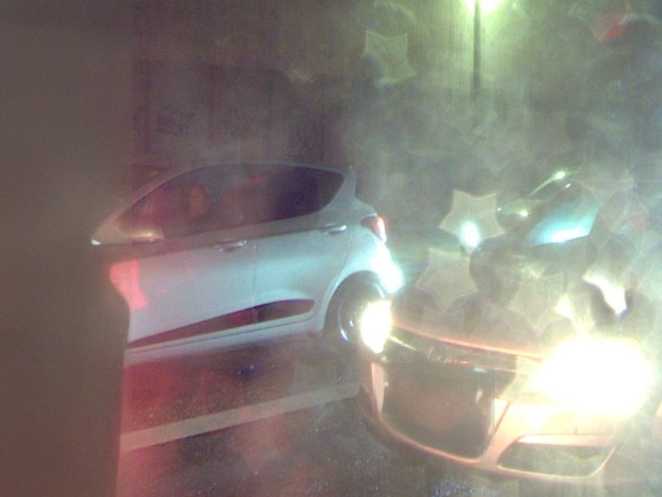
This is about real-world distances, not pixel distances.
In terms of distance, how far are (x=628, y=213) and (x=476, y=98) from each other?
1138cm

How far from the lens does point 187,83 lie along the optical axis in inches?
485

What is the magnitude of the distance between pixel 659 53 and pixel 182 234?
18261 millimetres

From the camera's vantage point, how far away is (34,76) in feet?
35.9

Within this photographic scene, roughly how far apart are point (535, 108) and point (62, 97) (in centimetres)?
1018

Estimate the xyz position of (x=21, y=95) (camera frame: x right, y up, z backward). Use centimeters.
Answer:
(-395, 189, -1088)

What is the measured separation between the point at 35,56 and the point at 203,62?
2476 mm

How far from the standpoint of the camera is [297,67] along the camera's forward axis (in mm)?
13552

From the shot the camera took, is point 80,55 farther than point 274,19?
No

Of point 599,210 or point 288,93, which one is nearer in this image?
point 599,210

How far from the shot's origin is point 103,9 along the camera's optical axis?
37.4ft

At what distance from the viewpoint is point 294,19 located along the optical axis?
13.4m

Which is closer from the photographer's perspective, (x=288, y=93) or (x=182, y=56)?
(x=182, y=56)

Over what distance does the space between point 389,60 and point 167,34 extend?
14.4 feet

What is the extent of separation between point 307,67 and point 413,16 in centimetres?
266

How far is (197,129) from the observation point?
1250cm

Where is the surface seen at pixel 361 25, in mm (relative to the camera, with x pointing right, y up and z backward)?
(527, 3710, -14293)

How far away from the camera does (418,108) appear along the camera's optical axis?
15346mm

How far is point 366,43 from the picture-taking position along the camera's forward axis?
14403 millimetres

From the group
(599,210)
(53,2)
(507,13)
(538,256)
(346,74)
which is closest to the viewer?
(538,256)

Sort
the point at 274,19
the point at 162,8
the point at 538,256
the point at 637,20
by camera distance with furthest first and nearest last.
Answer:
the point at 637,20, the point at 274,19, the point at 162,8, the point at 538,256

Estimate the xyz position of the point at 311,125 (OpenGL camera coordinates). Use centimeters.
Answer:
(-30, 196, -1386)

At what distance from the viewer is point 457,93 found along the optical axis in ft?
52.4
